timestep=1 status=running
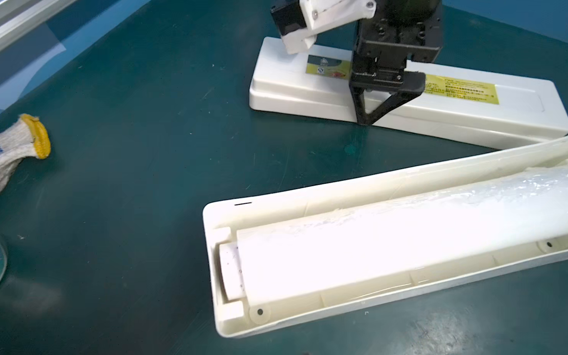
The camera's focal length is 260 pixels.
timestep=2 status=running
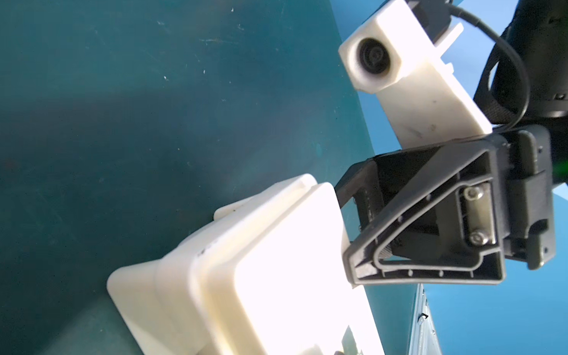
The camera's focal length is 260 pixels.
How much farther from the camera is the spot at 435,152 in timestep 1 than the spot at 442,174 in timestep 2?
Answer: 18.3 centimetres
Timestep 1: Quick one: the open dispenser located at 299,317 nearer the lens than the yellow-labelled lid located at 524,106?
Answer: yep
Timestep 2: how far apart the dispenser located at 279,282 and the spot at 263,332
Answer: approx. 1.5 centimetres
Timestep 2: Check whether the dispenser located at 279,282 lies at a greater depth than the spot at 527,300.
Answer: nope
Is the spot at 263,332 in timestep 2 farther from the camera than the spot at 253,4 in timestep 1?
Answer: nope
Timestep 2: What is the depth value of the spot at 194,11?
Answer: approx. 18.7 centimetres
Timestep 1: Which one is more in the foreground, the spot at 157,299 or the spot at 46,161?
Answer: the spot at 157,299
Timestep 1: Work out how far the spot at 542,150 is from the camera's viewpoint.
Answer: approx. 25.3 centimetres
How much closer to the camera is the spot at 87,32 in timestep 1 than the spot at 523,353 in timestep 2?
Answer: 21.2 centimetres
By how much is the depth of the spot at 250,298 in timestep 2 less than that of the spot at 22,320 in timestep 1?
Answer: 11.7 centimetres
